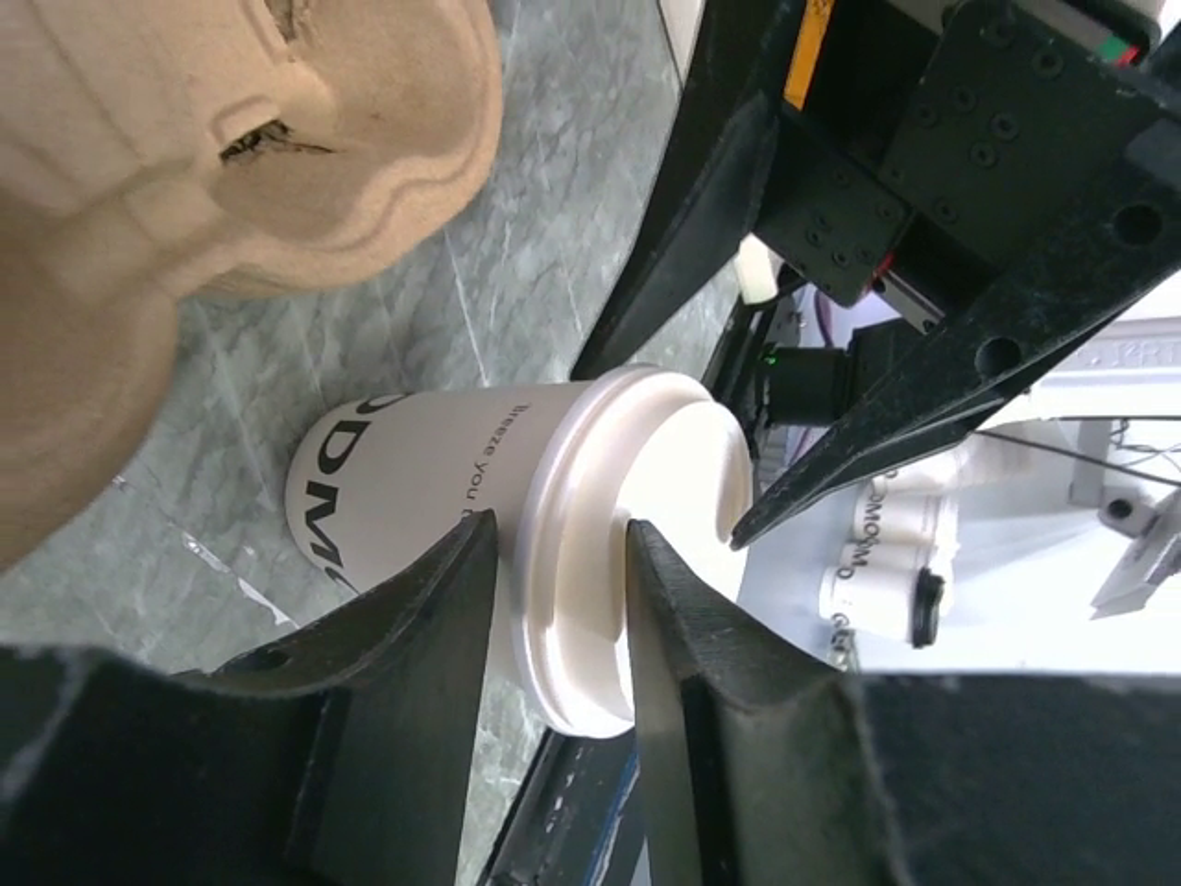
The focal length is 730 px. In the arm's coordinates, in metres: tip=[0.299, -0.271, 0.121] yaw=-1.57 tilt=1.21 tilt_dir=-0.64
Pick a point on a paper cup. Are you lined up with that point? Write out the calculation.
Paper cup: pixel (567, 460)
Spot straight below the gripper: (559, 533)
Gap right in the image ≈ 0.001 m
Gap up in the image ≈ 0.015 m
Image right, in the arm's axes = (cos(yaw), sin(yaw)) = (cos(-1.57), sin(-1.57)) = (0.001, -1.000)
Image up, in the arm's axes = (-sin(yaw), cos(yaw)) = (1.000, 0.001)
Move = gap right * image right + gap up * image up = 0.001 * (0.001, -1.000) + 0.015 * (1.000, 0.001) = (0.015, -0.001) m
Goal = tip + move = (0.299, -0.271) + (0.015, -0.001) = (0.314, -0.272) m
Distance to move = sqrt(0.015^2 + (-0.001)^2) = 0.015 m
Lined up (within 0.02 m)? 0.015 < 0.02, so yes
